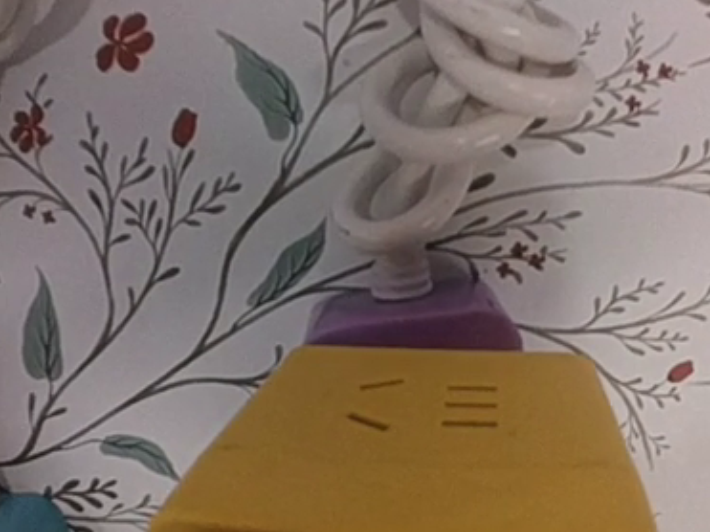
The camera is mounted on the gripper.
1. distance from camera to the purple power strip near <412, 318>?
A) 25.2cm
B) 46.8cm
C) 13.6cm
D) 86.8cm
C)
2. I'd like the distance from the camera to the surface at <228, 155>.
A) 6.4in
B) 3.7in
A)
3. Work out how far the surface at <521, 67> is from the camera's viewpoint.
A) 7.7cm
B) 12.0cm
B)
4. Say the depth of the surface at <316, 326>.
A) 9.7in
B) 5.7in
B)
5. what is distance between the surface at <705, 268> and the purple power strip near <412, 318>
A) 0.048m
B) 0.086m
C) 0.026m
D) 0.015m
B)
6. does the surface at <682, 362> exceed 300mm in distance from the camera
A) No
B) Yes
A)
